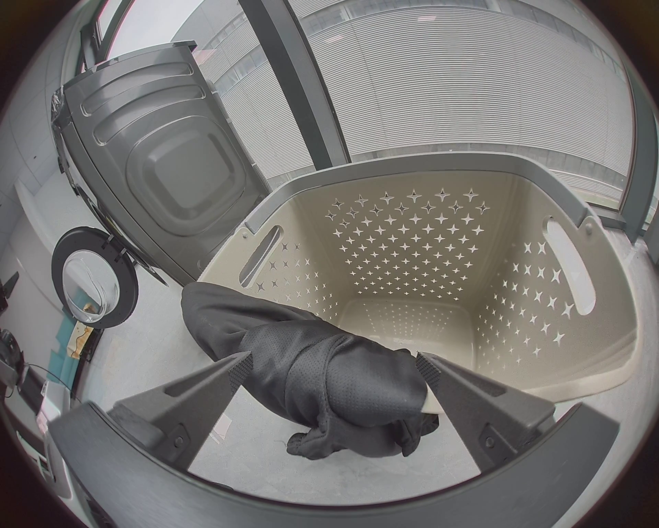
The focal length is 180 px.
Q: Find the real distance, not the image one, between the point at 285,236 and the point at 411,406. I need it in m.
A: ~0.269 metres
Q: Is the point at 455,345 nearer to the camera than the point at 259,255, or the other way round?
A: The closer one is the point at 259,255.
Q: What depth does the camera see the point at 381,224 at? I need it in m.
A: It's 0.289 metres away.
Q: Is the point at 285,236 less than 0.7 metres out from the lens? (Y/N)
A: Y
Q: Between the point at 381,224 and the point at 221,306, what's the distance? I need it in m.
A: Best guess: 0.257 metres.
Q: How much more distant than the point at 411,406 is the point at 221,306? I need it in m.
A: Looks like 0.068 metres.
